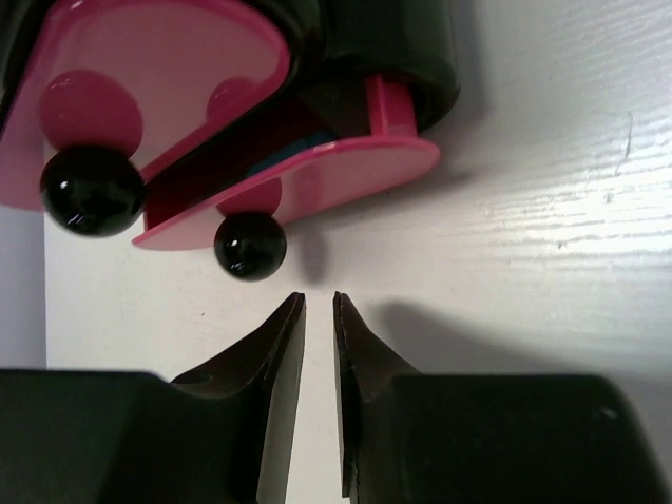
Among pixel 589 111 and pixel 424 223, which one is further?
pixel 424 223

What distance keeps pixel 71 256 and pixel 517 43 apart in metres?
0.583

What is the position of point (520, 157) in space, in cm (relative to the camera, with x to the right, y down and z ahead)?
(5.7, -2.9, 12.8)

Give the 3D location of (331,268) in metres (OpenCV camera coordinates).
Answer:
(-0.002, 0.007, 0.188)

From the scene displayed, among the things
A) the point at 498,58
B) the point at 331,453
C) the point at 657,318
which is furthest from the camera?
the point at 331,453

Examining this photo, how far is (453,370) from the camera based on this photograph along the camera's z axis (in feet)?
0.472

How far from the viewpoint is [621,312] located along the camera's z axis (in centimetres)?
10.8

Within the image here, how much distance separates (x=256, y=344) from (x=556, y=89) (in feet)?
0.365

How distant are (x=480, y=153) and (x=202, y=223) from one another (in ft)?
0.375

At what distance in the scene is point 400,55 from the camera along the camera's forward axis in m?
0.105

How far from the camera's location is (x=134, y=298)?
1.217 ft

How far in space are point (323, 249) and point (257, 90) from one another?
0.319 feet

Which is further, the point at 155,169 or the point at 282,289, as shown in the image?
the point at 282,289

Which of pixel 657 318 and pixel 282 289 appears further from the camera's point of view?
pixel 282 289

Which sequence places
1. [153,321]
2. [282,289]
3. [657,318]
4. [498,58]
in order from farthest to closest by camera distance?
[153,321] → [282,289] → [498,58] → [657,318]

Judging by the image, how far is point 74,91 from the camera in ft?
0.327

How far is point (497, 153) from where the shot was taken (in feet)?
0.437

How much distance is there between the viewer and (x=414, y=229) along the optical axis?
0.156 meters

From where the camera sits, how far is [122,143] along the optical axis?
0.424 ft

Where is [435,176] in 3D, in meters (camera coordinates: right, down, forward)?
(0.036, -0.027, 0.150)

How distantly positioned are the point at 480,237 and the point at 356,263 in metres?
0.057

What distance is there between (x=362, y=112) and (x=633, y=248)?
0.082 meters

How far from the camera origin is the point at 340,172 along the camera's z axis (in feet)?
0.417
